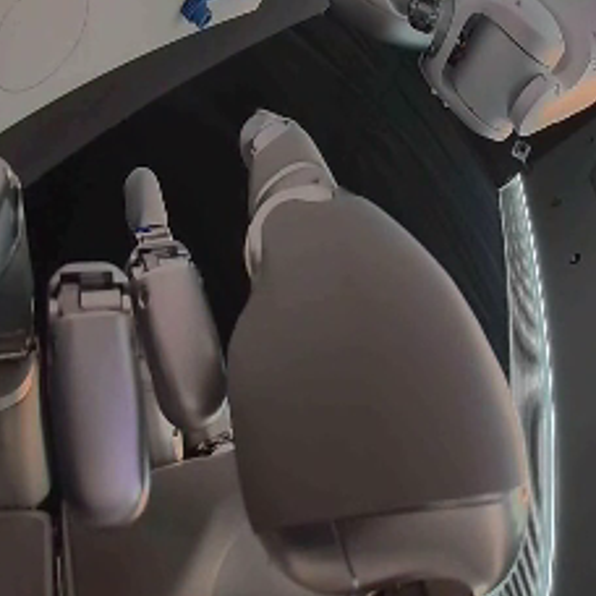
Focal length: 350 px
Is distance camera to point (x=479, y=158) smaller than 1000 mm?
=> No
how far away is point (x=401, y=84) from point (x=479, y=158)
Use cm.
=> Around 97 cm
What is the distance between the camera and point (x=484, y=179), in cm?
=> Around 247 cm
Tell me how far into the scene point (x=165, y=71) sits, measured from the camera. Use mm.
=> Around 315 mm
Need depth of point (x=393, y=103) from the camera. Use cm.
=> Around 176 cm
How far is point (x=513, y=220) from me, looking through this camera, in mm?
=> Around 2357 mm
